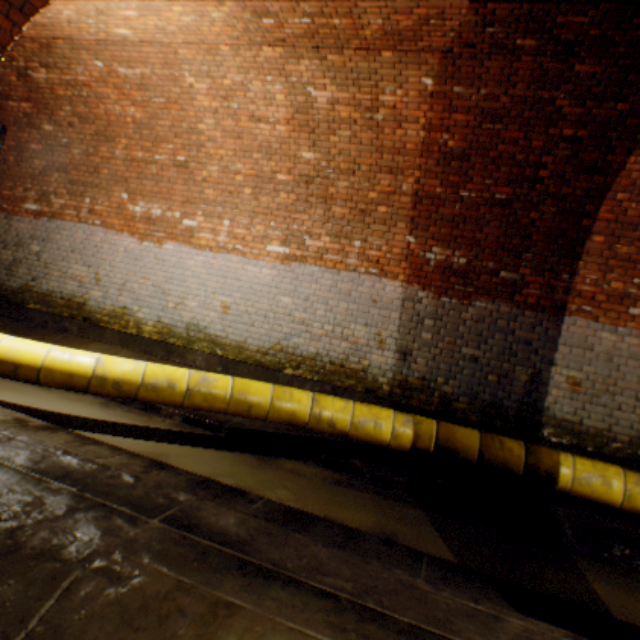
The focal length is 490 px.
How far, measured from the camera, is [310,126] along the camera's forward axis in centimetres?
671

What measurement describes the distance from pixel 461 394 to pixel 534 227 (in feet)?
7.96

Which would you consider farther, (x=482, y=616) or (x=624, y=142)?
(x=624, y=142)

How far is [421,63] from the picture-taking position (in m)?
5.44

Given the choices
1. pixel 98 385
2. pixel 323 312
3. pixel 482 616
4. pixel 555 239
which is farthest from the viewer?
pixel 323 312

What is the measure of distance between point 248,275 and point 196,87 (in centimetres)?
292

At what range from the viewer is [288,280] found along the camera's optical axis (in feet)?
24.3

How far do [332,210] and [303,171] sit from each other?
742mm

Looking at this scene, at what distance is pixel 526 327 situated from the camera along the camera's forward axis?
6.47 meters

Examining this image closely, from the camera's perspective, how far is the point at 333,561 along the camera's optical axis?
2.45 meters

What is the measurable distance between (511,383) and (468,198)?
2.52 m

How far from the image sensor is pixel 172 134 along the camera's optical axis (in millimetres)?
7573

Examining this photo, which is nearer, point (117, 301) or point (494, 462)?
point (494, 462)

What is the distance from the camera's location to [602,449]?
620 centimetres

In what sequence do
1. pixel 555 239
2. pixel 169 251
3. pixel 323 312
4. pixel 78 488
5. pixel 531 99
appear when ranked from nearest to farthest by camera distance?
pixel 78 488, pixel 531 99, pixel 555 239, pixel 323 312, pixel 169 251

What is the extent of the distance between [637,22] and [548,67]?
106cm

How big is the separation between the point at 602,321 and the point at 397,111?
3755mm

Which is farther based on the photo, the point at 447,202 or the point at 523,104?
the point at 447,202

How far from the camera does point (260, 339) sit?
295 inches

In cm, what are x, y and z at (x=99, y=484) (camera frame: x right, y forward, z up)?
(-118, 272, -86)

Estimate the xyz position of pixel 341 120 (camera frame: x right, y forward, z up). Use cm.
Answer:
(30, 649, 279)

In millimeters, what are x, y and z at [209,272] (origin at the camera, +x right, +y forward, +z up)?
(-1789, 7792, 798)

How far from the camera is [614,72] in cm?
489
